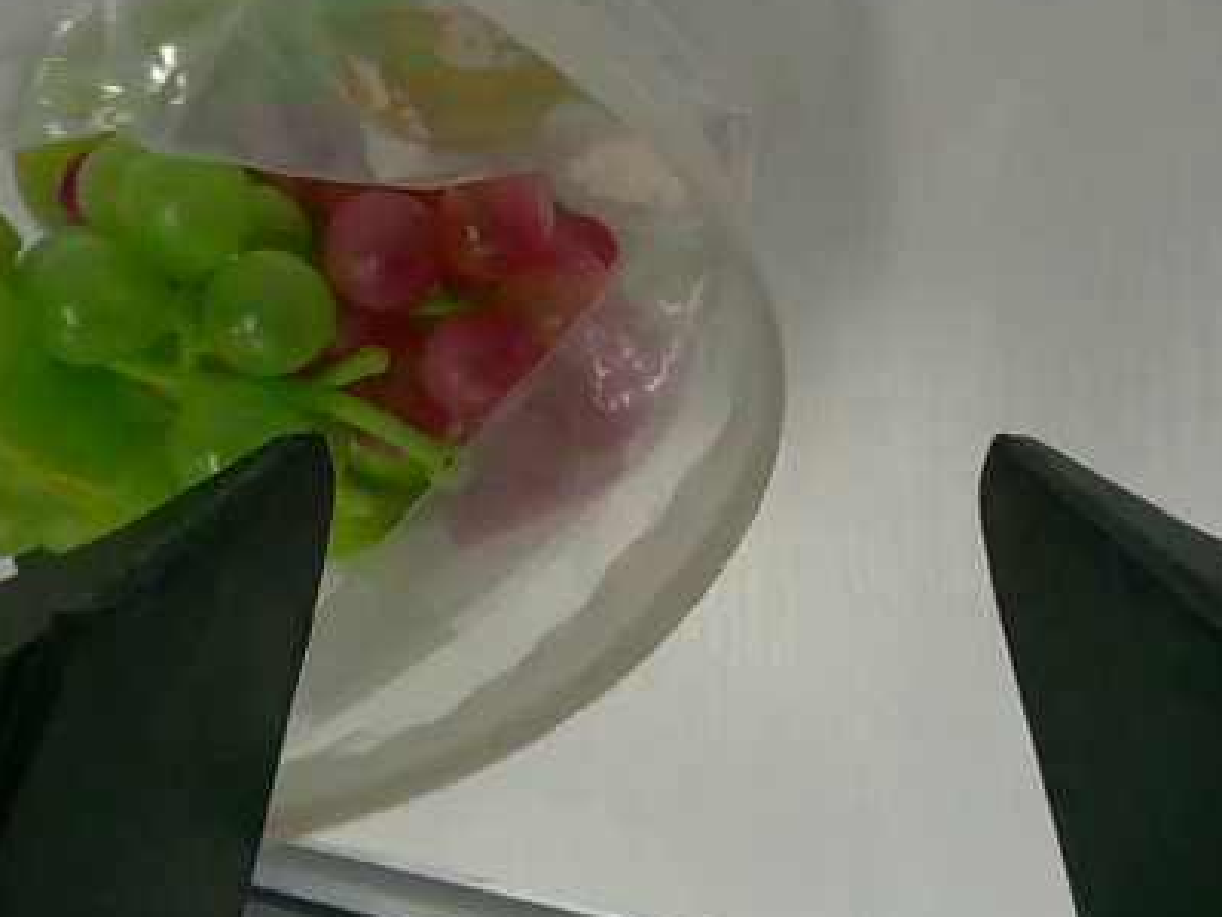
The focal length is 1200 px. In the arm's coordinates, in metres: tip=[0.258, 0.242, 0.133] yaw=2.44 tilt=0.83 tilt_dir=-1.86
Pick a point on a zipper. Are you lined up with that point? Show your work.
Zipper: at (722, 487)
Where the gripper would land if lowered vertically: (887, 333)
Offset right in the image ≈ -0.039 m
Offset up in the image ≈ -0.038 m
Image right, in the arm's axes = (cos(yaw), sin(yaw)) = (cos(2.44), sin(2.44)) = (-0.764, 0.645)
Image up, in the arm's axes = (-sin(yaw), cos(yaw)) = (-0.645, -0.764)
Move = offset right * image right + offset up * image up = -0.039 * (-0.764, 0.645) + (-0.038) * (-0.645, -0.764) = (0.054, 0.004) m
Goal = tip + move = (0.258, 0.242) + (0.054, 0.004) = (0.312, 0.246) m
Distance to move = sqrt(0.054^2 + 0.004^2) = 0.054 m
Lined up (within 0.02 m)? 0.054 >= 0.02, so no
